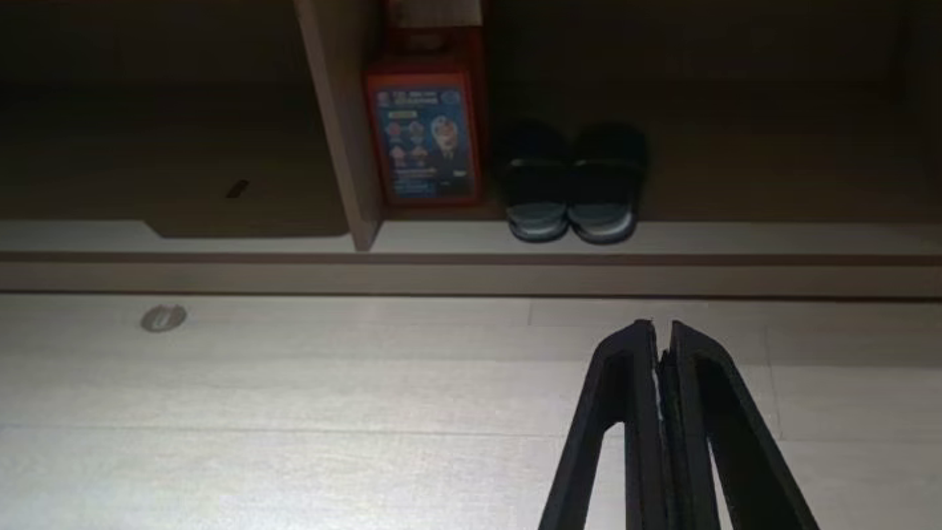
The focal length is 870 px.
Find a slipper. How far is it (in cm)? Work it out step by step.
Position in the image: (613, 154)
Edge pixels: (570, 178), (641, 188)
Size in pixels = sqrt((641 - 570)^2 + (188 - 178)^2) = 72 px
Actual size ≈ 9.9 cm
Depth = focal length * actual size / size in pixels = 870 * 9.9 / 72 = 119.6 cm
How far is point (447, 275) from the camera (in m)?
1.164
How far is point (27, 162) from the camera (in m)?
1.319
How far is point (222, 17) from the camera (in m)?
1.412
